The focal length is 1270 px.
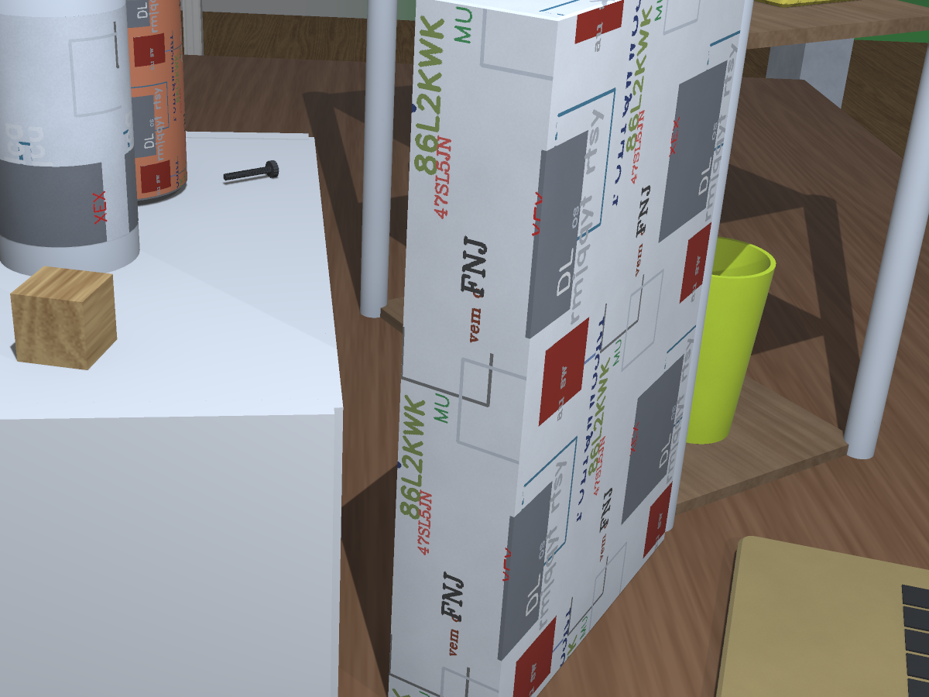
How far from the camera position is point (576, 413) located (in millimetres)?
525

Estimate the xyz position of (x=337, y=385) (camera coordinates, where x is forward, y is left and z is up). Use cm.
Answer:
(49.4, 4.9, -1.4)

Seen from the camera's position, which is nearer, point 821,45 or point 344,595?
point 344,595

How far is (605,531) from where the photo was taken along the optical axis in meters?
0.602

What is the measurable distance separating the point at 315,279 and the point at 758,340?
1.504ft

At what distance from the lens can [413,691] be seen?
0.559 m

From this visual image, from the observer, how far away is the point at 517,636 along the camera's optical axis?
535mm

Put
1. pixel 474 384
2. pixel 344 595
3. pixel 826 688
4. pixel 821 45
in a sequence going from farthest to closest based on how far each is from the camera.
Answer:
1. pixel 821 45
2. pixel 344 595
3. pixel 826 688
4. pixel 474 384

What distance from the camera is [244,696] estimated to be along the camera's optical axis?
1.719 ft

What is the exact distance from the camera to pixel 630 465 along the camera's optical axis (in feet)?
1.997

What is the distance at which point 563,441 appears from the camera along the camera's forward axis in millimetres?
520

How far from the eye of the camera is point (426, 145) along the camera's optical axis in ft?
1.492

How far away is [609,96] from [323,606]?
8.98 inches

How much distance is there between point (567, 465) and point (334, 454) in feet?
0.341

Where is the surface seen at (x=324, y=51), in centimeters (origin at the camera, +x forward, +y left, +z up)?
(432.5, 47.5, 100.8)

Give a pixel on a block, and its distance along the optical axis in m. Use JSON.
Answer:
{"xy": [64, 317], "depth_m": 0.484}

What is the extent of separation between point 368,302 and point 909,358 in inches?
15.67

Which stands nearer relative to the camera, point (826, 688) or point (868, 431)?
point (826, 688)
